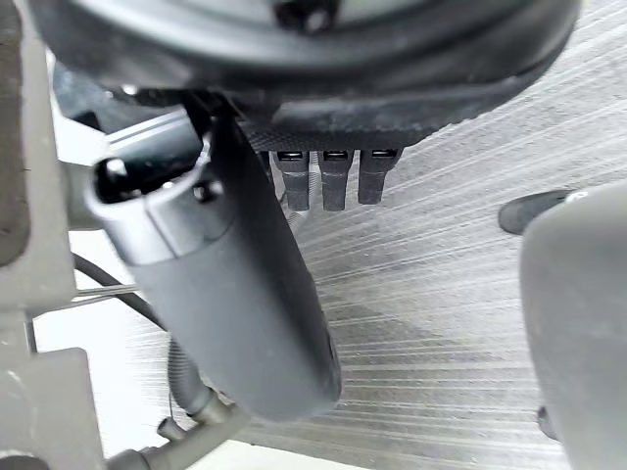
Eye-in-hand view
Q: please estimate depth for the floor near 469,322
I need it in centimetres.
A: It's 55.6 centimetres away.
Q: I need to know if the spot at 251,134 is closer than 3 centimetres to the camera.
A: No
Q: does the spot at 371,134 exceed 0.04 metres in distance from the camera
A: Yes
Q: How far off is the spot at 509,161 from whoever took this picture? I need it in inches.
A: 19.8 inches or so.
